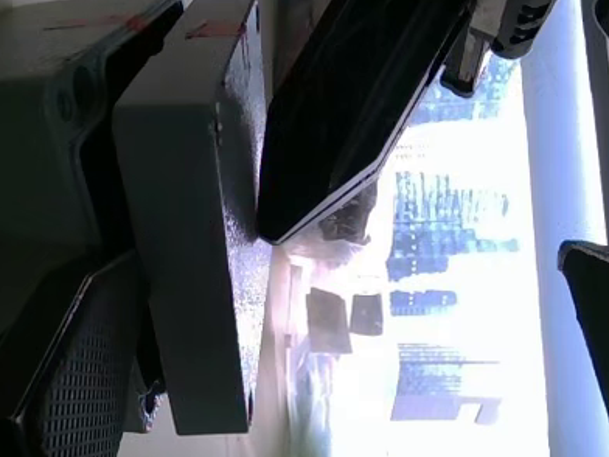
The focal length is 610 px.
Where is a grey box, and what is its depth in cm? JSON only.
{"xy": [191, 112], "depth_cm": 8.4}
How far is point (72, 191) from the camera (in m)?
0.085
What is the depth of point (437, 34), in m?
0.120
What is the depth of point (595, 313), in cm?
9.2
